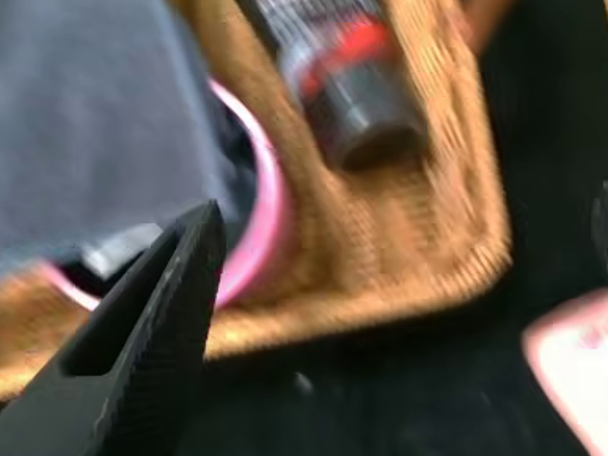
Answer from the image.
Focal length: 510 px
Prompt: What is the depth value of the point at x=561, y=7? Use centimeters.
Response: 26.0

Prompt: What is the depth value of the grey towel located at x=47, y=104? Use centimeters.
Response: 17.4

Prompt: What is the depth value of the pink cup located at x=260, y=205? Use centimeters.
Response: 18.0

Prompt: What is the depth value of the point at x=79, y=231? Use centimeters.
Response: 17.1

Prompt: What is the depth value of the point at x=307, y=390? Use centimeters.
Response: 23.4

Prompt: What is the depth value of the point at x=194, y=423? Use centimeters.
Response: 23.5

